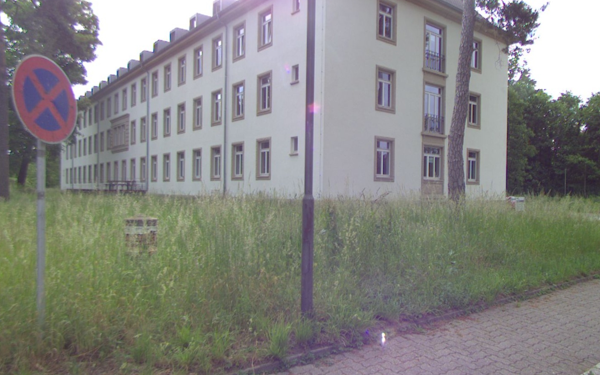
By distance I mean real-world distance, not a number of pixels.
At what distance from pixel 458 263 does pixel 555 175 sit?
8004cm

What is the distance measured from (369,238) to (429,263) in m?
1.39

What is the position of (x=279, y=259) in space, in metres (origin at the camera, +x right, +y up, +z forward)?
(-0.23, -0.80, 5.23)

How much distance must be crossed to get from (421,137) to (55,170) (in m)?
74.6

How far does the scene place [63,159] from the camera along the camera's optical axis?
71.8 meters

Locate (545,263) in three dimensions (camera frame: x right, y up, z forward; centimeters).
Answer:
(393, -116, 701)

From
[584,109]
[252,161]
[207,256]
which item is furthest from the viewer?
[584,109]

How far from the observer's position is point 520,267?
653 centimetres

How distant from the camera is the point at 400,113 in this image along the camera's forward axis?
79.1 ft

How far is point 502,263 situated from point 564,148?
69197 mm

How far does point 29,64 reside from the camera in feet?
10.6

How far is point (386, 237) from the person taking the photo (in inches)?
229

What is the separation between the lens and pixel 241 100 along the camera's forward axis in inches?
1091

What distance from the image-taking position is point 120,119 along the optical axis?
1850 inches

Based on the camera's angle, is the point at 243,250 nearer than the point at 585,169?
Yes

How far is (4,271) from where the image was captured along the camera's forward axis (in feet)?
13.4

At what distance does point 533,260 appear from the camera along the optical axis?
23.0 feet

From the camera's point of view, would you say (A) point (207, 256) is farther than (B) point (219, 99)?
No

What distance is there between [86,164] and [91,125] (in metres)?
5.08

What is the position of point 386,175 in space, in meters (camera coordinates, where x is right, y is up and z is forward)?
(4.52, 0.58, 23.44)

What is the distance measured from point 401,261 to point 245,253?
2116 mm

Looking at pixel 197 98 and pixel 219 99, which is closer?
pixel 219 99

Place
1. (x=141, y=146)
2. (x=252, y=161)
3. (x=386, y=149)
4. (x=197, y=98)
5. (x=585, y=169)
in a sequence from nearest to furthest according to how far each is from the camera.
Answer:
(x=386, y=149)
(x=252, y=161)
(x=197, y=98)
(x=141, y=146)
(x=585, y=169)
